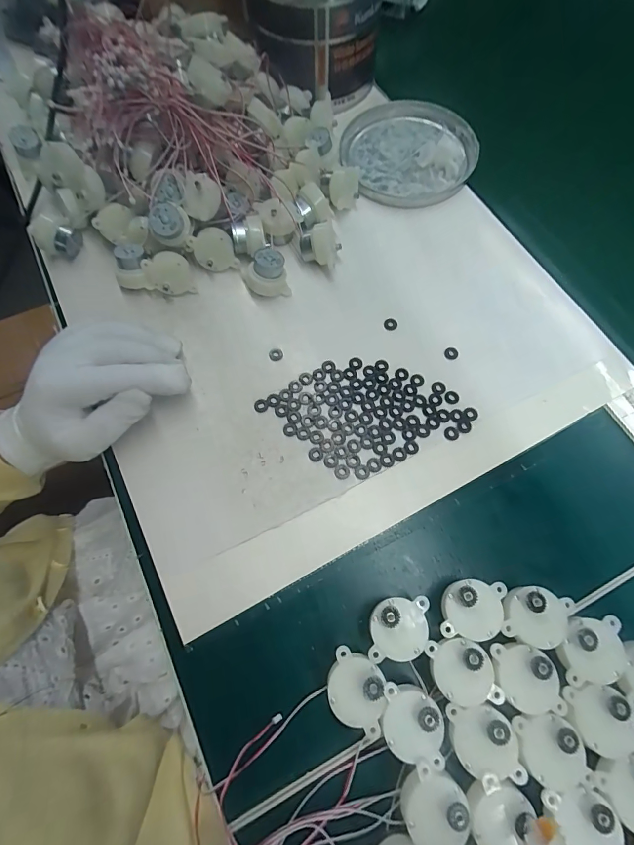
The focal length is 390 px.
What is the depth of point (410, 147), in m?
0.372
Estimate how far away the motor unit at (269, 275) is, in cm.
32.2
